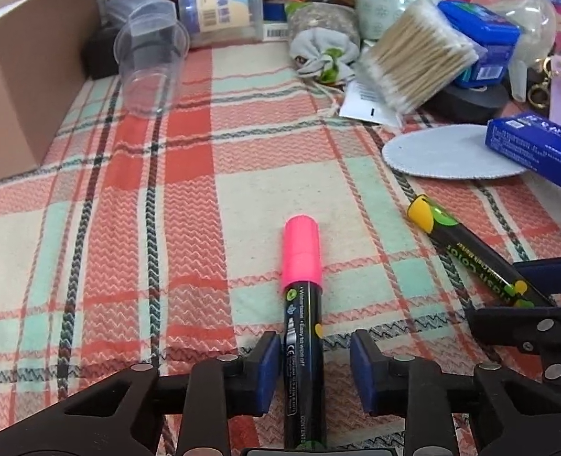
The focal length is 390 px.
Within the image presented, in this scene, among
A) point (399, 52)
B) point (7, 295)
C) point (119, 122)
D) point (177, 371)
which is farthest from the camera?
point (119, 122)

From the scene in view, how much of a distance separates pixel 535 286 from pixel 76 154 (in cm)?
31.0

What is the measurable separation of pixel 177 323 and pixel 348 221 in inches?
4.13

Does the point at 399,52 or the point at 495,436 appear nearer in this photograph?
the point at 495,436

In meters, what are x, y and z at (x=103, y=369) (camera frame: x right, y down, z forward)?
(-0.082, 0.062, 0.157)

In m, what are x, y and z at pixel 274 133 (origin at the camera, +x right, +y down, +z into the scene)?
(-0.004, -0.066, 0.270)

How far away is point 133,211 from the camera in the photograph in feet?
0.73

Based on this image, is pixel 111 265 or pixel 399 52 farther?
pixel 399 52

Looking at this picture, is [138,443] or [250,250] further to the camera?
[250,250]

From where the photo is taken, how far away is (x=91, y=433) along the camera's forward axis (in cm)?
6.2

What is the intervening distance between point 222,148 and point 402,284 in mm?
149

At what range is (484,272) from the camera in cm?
17.3

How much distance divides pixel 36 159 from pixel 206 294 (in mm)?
188

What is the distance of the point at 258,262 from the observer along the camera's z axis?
19.6cm

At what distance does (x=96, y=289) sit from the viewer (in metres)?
0.19

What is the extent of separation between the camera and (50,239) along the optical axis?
8.35 inches

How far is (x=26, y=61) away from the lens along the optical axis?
0.23 metres

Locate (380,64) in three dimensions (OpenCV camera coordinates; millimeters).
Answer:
(75, -128, 279)

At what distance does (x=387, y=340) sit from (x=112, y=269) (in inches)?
5.64

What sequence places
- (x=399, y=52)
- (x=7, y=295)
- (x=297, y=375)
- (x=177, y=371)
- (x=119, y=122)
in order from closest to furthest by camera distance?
(x=297, y=375), (x=177, y=371), (x=7, y=295), (x=399, y=52), (x=119, y=122)

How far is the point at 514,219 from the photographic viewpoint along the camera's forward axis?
0.21 meters

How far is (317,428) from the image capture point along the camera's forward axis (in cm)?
11.9

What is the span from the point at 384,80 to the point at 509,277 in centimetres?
17.6
